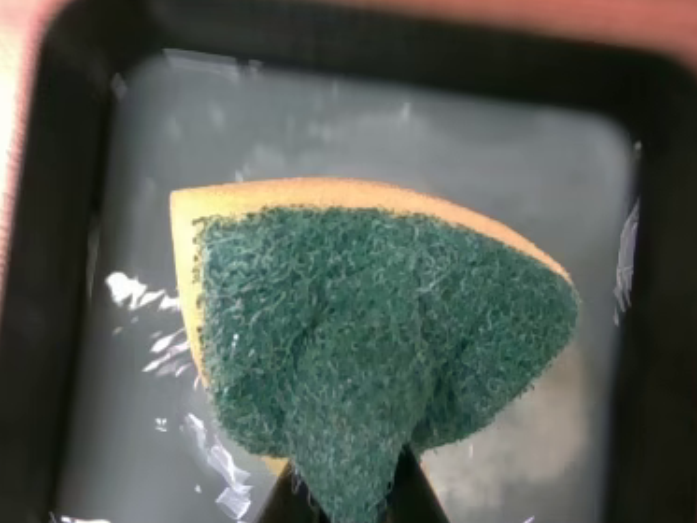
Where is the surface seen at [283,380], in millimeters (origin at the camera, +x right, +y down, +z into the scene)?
(-8, 15, 78)

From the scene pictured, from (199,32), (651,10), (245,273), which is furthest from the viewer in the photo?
(651,10)

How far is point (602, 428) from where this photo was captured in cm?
19.5

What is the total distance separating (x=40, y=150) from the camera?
6.22 inches

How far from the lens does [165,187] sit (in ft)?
0.630

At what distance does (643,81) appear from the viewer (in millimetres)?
175

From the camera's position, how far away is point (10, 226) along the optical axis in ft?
0.491

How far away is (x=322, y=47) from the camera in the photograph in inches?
7.12

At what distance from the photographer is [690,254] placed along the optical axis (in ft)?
0.559

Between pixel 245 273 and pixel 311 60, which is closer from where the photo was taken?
pixel 245 273

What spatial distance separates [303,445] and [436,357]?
0.067 ft

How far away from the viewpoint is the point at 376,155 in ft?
0.643

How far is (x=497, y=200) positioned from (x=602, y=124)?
44mm

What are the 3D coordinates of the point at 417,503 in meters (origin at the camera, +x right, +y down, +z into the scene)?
(0.008, 0.029, 0.072)

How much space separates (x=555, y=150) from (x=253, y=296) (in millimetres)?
153

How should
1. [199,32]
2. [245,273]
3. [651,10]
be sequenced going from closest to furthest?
1. [245,273]
2. [199,32]
3. [651,10]

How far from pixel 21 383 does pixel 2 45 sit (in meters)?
0.111

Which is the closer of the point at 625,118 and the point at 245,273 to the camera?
the point at 245,273

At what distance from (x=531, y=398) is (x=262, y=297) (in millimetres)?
143

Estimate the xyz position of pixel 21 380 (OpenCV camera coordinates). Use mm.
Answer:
(-86, 31, 161)

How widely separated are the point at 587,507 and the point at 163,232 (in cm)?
16.1

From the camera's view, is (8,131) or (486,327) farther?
(8,131)

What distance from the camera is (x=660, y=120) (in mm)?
183
